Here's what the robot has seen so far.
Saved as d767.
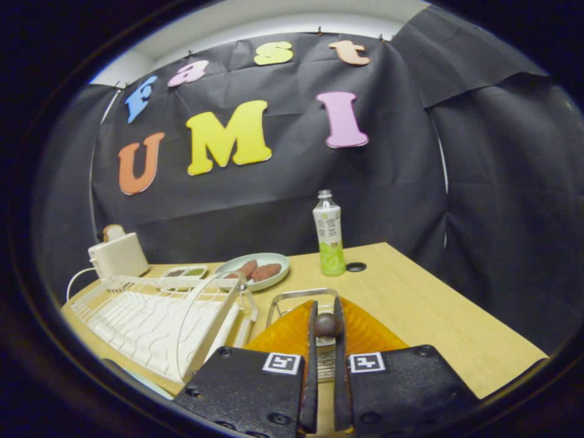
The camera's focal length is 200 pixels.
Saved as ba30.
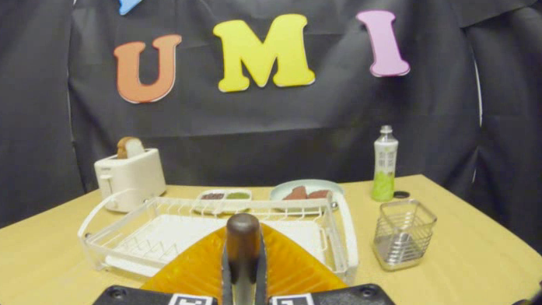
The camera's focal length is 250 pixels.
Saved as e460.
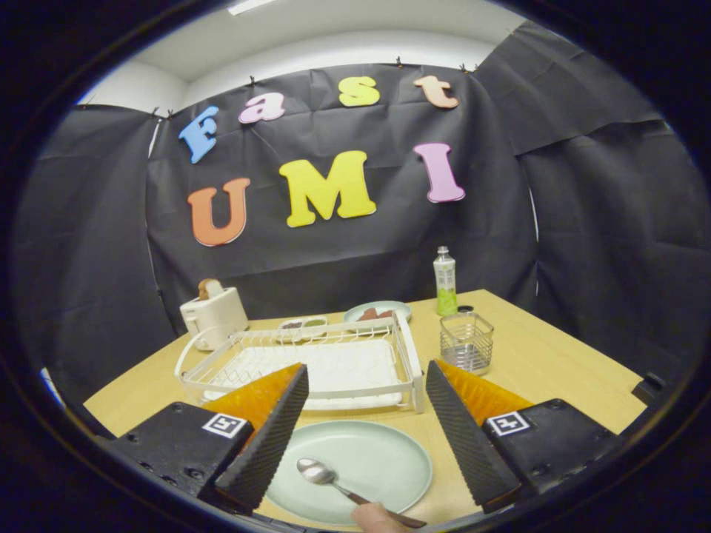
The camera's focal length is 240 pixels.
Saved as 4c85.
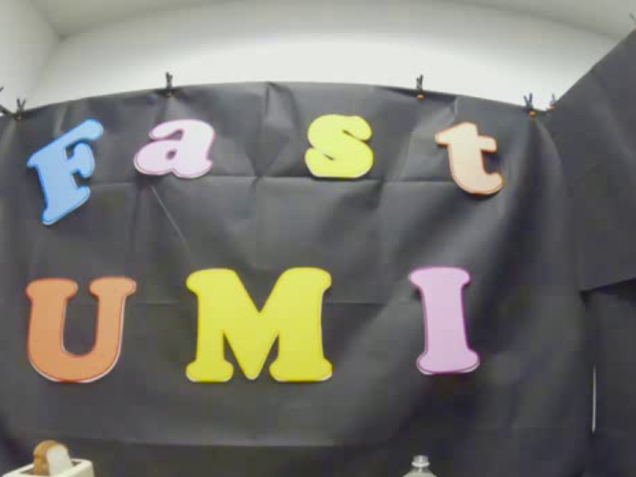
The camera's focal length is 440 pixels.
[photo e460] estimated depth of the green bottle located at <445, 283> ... 602 millimetres.
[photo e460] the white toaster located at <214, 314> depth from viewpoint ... 543 millimetres.
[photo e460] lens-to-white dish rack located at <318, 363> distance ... 459 millimetres.
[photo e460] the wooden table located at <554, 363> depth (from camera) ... 271 millimetres.
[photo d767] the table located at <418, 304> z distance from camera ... 233 millimetres.
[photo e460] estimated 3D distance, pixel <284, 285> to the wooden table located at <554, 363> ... 895 millimetres.
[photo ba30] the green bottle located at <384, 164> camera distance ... 580 millimetres.
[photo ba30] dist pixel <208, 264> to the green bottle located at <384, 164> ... 574 millimetres.
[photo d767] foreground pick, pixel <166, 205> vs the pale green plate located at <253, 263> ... The pale green plate located at <253, 263>.
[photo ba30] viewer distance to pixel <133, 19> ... 798 millimetres.
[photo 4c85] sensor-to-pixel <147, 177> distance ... 1160 millimetres.
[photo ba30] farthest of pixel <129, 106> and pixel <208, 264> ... Pixel <129, 106>.
